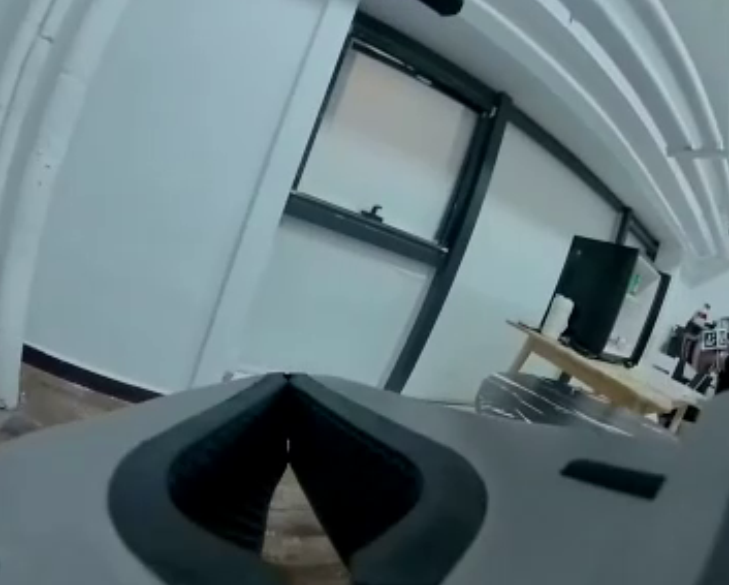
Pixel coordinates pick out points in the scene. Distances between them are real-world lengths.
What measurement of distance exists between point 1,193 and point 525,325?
6.249ft

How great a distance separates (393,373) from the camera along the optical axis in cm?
167.6

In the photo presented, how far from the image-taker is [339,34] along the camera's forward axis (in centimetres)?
77.3

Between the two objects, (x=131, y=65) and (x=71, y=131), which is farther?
(x=131, y=65)

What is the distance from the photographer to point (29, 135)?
0.385 metres

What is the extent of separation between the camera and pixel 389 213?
55.46 inches

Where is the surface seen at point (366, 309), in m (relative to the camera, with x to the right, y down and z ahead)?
(0.011, 0.078, 1.507)

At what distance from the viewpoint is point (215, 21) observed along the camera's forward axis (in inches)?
24.16

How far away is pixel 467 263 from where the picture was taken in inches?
65.22

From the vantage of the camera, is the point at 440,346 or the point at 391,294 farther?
the point at 440,346

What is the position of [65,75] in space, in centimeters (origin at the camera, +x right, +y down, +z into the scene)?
(-63.8, -45.3, 36.5)

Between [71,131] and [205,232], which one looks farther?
[205,232]

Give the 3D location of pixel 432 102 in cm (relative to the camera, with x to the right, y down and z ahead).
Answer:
(35.6, -85.5, 130.0)

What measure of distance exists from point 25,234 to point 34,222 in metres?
0.038

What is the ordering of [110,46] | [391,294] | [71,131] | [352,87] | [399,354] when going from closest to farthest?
[71,131] < [110,46] < [352,87] < [391,294] < [399,354]

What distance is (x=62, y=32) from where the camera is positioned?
329mm

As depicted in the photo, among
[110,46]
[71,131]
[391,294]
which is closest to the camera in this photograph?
[71,131]

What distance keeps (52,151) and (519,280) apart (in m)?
2.186

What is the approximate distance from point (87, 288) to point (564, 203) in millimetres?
2486

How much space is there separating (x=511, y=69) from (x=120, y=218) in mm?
1642

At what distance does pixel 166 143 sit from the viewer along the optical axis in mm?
692

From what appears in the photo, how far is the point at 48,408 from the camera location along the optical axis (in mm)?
676

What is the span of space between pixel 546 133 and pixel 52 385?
2.598m
